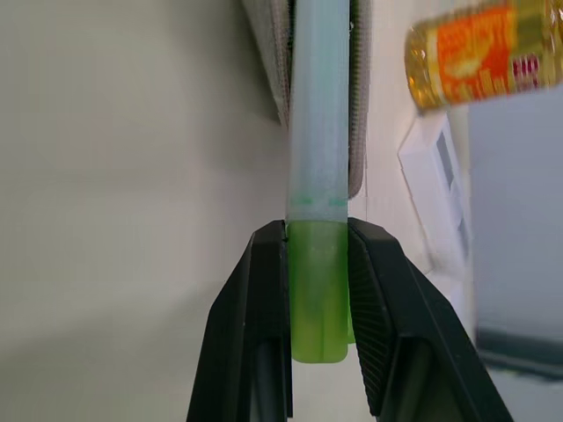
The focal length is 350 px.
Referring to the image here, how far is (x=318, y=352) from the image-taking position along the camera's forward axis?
0.286ft

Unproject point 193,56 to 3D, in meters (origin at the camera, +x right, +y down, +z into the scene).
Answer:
(-0.034, -0.063, 0.141)

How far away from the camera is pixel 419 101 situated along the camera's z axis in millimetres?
348

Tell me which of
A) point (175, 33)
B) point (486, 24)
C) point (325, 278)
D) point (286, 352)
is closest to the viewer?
point (286, 352)

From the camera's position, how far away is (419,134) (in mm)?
324

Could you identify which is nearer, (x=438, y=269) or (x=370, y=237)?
(x=370, y=237)

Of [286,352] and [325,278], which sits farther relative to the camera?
[325,278]

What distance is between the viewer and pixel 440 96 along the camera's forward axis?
13.17 inches

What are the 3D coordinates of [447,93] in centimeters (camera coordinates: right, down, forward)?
(16.3, -11.2, 32.9)

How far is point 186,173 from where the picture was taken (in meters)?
0.139

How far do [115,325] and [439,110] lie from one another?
354 millimetres

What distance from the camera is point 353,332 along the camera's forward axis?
0.295ft

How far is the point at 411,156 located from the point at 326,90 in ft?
0.817

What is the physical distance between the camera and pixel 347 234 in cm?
9.1

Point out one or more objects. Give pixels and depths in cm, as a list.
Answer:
- highlighter [317, 167]: 9.0 cm

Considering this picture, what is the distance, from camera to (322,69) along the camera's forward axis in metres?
0.094

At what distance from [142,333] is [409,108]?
321 millimetres

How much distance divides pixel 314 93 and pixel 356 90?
22 mm
